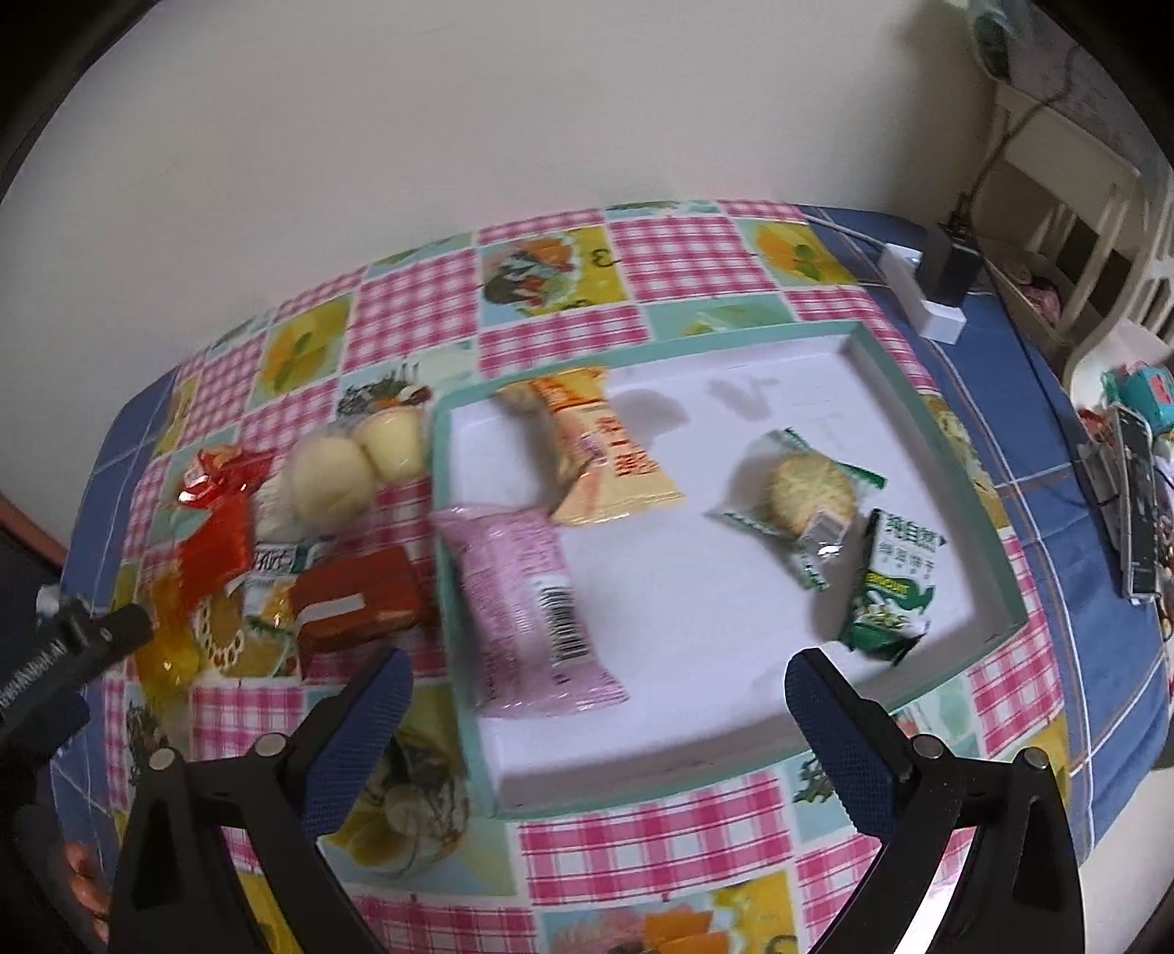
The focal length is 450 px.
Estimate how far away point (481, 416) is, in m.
0.28
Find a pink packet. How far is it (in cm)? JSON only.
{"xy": [529, 594], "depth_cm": 18.5}
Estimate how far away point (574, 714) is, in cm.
19.7
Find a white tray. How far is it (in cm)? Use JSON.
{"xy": [734, 624], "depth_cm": 20.8}
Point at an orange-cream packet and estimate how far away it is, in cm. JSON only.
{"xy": [601, 455], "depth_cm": 20.9}
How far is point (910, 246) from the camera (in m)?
0.37
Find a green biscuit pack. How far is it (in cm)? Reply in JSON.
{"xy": [895, 586], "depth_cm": 17.9}
